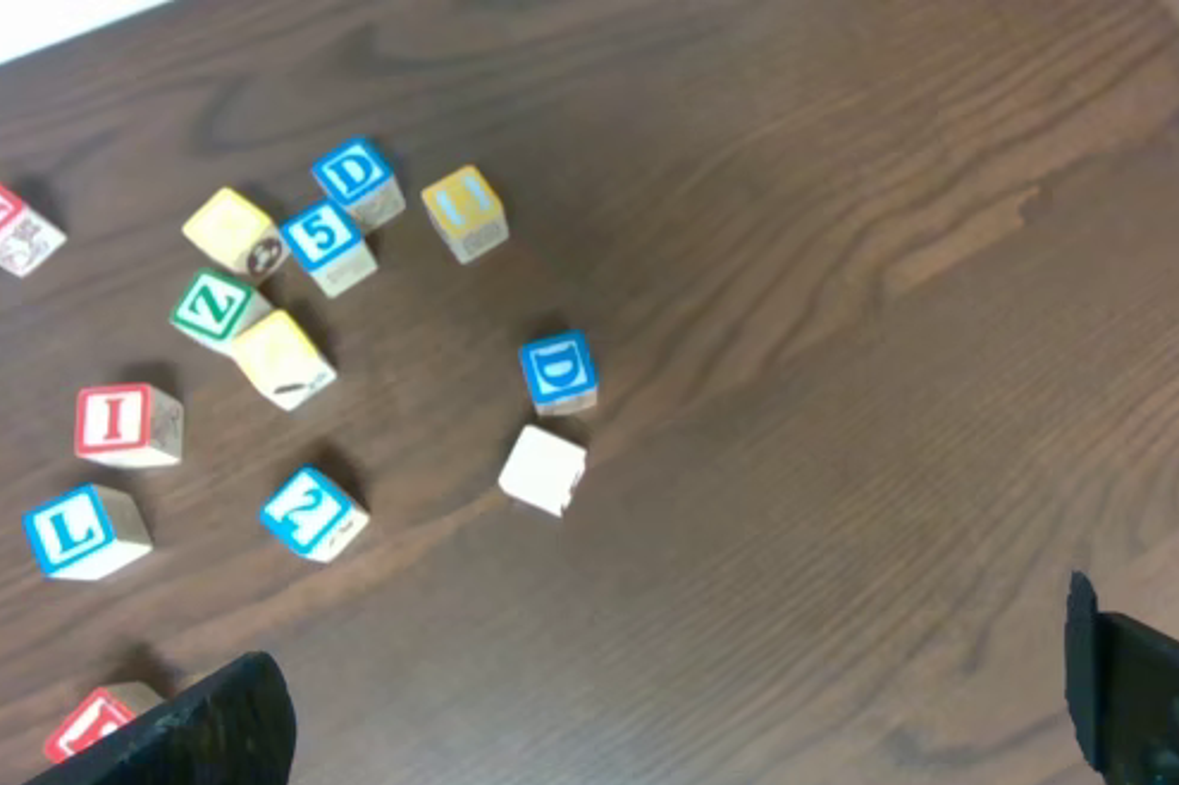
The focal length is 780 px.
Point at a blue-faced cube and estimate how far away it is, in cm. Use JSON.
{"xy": [313, 516], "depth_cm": 34.3}
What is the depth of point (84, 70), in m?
0.433
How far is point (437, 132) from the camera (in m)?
0.438
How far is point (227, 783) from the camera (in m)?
0.082
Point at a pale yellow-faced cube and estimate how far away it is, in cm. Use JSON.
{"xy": [466, 213], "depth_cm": 39.1}
